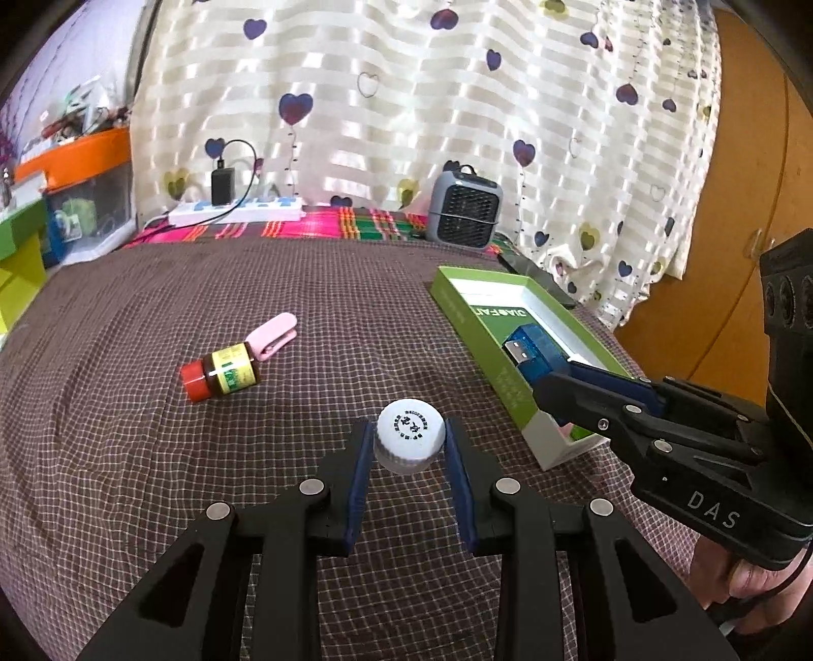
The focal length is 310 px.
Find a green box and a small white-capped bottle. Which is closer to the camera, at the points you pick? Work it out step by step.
Green box: at (488, 351), depth ≈ 26.0 cm
Small white-capped bottle: at (410, 435), depth ≈ 11.2 cm
Comparison: 11.2 < 26.0
Answer: small white-capped bottle
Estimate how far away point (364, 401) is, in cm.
22.0
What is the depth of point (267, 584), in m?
0.04
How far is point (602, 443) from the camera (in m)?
0.22
